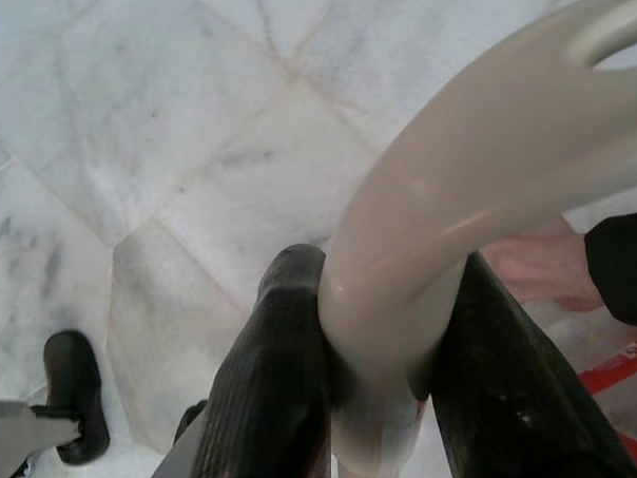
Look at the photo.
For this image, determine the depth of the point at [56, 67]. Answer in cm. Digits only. 67.1
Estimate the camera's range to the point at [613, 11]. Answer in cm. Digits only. 6.6
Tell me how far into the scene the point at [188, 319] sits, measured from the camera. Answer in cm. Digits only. 62.9
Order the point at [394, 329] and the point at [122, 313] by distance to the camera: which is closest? point at [394, 329]
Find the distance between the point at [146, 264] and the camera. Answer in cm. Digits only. 64.8
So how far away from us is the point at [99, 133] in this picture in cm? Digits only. 67.1
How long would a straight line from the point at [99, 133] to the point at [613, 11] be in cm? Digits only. 73.1
